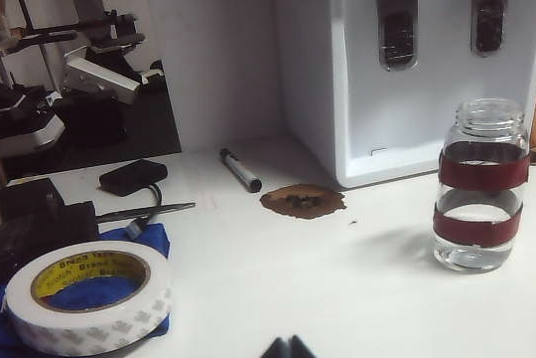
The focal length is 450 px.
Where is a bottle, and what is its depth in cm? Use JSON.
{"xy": [482, 171], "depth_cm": 33.0}
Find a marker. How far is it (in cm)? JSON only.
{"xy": [253, 184], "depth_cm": 56.1}
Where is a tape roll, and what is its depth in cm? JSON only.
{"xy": [55, 330], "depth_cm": 29.9}
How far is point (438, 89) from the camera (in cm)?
53.3
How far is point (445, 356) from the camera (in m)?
0.311
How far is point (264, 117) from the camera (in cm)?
73.4
